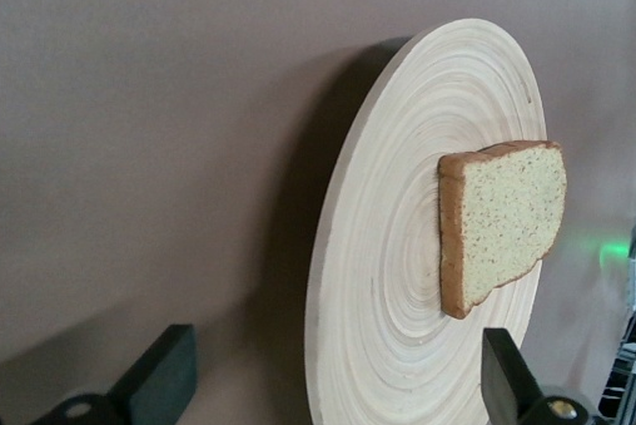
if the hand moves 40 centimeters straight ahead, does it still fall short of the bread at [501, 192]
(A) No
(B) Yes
(A)
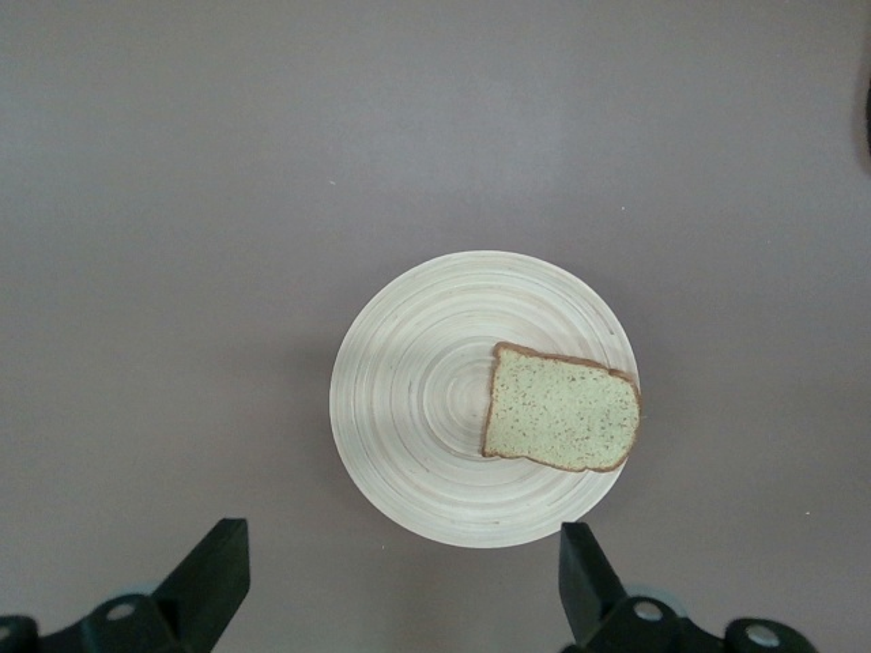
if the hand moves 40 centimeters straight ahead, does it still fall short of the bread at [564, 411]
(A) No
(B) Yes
(A)
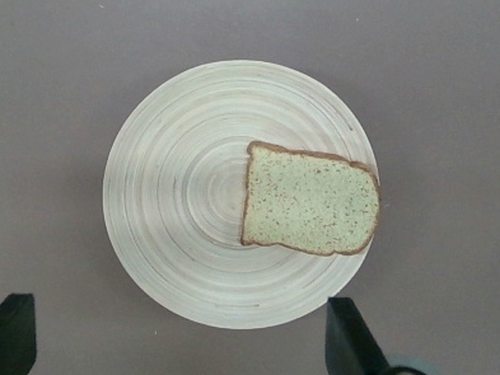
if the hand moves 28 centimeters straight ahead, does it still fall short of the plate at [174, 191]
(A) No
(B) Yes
(B)
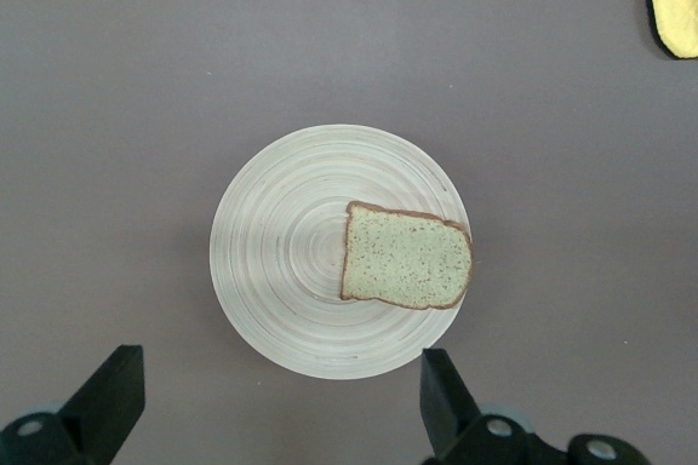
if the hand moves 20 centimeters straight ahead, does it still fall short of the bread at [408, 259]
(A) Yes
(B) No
(A)
